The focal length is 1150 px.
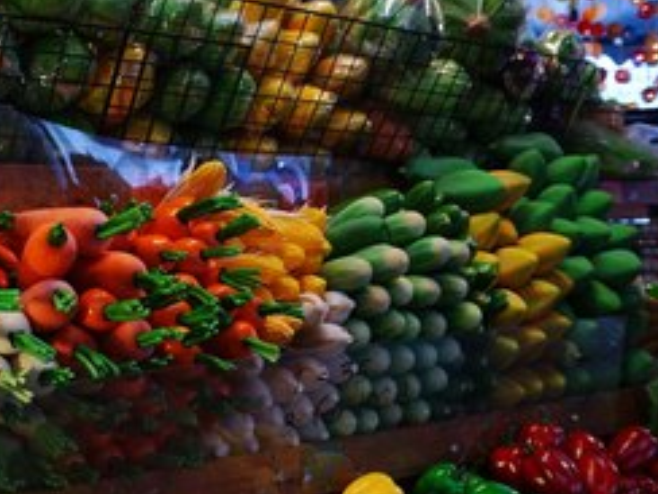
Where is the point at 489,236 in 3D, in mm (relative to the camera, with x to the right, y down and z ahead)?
(328, -19, 2423)

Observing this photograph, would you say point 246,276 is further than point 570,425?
No

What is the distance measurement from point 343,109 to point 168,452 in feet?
3.03

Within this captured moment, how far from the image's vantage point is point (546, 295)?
8.14ft

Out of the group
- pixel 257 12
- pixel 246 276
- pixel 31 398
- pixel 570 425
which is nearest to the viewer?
pixel 31 398

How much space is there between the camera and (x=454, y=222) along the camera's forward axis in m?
2.29

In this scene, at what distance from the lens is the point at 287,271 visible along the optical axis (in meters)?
1.95

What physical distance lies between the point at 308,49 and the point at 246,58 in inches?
6.7

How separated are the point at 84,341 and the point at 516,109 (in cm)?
139

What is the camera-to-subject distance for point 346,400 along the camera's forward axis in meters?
2.06

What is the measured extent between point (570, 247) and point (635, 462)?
503 mm

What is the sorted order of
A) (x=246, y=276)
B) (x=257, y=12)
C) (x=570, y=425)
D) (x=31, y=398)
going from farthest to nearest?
1. (x=570, y=425)
2. (x=257, y=12)
3. (x=246, y=276)
4. (x=31, y=398)

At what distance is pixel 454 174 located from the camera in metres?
2.45

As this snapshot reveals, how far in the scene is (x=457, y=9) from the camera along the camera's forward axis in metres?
2.48

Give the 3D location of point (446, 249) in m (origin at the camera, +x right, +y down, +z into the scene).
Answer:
(0.22, 0.01, 2.20)

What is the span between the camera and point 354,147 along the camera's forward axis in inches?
95.6

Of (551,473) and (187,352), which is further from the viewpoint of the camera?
(551,473)

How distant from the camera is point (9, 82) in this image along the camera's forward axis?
1.80 metres

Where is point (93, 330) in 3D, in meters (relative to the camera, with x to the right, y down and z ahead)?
(-0.34, 0.12, 1.63)

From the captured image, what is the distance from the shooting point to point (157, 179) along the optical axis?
79.4 inches

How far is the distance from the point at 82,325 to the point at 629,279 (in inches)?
59.2

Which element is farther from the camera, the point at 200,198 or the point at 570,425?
the point at 570,425

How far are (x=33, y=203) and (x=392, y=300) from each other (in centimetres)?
68
